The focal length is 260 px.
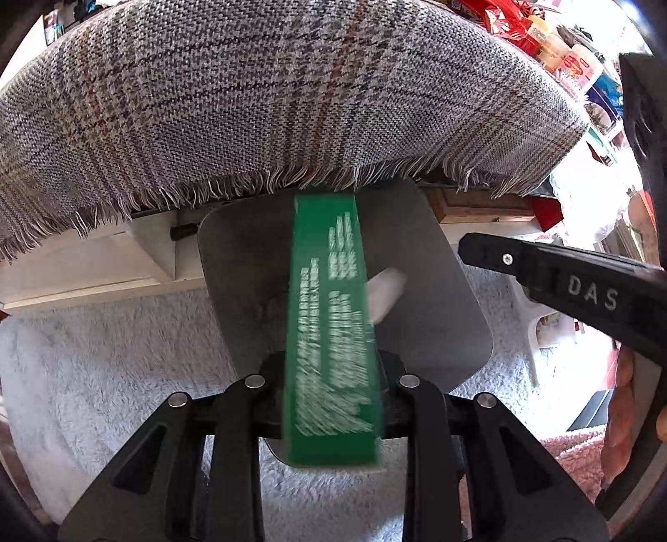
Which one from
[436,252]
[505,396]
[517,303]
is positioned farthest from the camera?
[517,303]

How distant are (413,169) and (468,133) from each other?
0.06 metres

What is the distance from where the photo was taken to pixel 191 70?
7.2cm

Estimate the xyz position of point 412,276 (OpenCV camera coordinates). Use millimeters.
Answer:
(60, 6, 189)

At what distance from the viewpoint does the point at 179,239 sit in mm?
337

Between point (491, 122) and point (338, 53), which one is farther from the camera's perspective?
point (491, 122)

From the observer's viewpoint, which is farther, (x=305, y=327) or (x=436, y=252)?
(x=436, y=252)

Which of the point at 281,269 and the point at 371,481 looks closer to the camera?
the point at 281,269

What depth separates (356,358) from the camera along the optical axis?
6.6 centimetres

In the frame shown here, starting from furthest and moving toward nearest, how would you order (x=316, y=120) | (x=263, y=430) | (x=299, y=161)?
1. (x=299, y=161)
2. (x=316, y=120)
3. (x=263, y=430)

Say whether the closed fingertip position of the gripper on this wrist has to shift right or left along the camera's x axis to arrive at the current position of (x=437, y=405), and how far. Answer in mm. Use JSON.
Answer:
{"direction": "right", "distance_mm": 31}

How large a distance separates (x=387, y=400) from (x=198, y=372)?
1.133 ft

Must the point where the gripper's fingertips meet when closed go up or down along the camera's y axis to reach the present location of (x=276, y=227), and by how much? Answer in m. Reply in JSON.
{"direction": "up", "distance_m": 0.064}

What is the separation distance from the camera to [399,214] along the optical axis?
0.20 metres

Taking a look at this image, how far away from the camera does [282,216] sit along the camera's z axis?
0.18 metres

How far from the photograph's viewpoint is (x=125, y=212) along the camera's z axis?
0.443 feet

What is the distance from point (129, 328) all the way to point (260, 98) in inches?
15.76

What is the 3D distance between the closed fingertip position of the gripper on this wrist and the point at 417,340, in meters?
0.07

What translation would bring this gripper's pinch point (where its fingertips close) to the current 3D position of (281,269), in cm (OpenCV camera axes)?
(-3.4, -3.4, 3.7)

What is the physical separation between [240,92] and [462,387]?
1.694 ft

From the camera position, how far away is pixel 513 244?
10.5 centimetres

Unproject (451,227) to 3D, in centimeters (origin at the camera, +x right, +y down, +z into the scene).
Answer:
(22.9, -8.1, 46.0)

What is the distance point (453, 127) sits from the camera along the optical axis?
14.5 centimetres

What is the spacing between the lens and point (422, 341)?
17.3cm

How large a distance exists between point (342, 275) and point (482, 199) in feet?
1.72

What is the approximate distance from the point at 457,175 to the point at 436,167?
0.090 feet

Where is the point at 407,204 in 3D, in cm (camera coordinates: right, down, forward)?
(6.3, -5.5, 21.1)
